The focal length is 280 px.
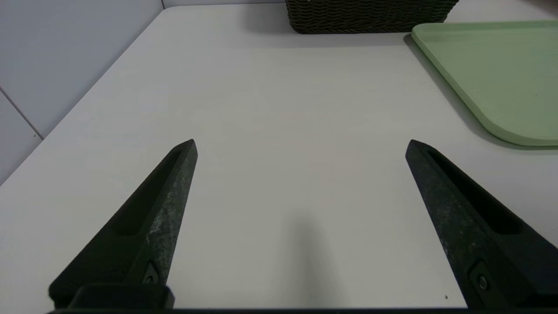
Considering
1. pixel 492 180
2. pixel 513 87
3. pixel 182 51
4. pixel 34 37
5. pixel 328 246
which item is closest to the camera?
pixel 328 246

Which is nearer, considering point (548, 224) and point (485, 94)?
point (548, 224)

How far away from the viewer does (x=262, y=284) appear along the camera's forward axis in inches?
6.90

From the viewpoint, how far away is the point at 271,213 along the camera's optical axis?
211mm

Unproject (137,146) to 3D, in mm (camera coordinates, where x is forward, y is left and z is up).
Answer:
(268, 133, 8)

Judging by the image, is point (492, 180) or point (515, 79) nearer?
point (492, 180)

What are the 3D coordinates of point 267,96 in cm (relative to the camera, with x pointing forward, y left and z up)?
(31.8, 0.9, 6.6)

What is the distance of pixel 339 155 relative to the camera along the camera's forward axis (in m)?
0.249

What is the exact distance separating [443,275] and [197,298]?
154 mm

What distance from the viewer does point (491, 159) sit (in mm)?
239

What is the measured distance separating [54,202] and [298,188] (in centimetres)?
19.7

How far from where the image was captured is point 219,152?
0.258 meters

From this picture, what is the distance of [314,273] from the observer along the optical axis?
0.179 m

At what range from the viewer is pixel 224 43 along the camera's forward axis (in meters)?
0.425

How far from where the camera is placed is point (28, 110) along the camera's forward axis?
0.266m

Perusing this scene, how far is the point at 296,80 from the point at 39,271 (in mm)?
292

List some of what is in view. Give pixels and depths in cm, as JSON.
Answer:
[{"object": "tray", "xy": [488, 70], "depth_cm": 33.7}]

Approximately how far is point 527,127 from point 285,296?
275 mm
